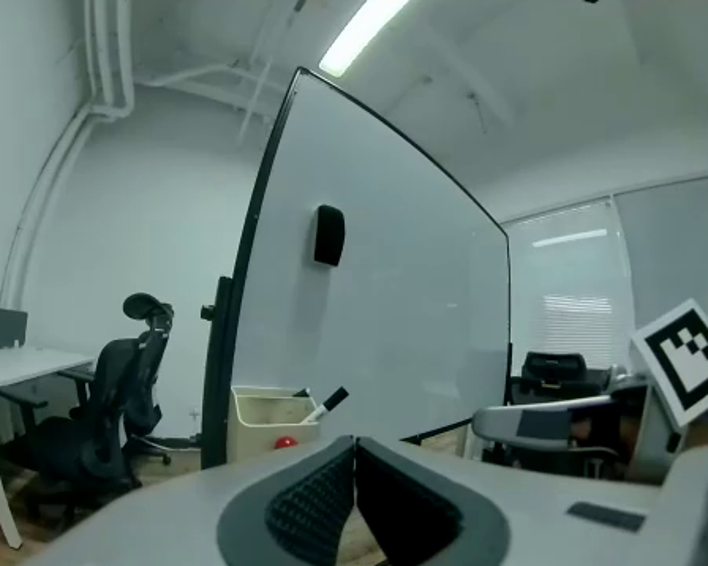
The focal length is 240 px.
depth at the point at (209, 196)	201 centimetres
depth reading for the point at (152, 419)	117 centimetres
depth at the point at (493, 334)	90 centimetres
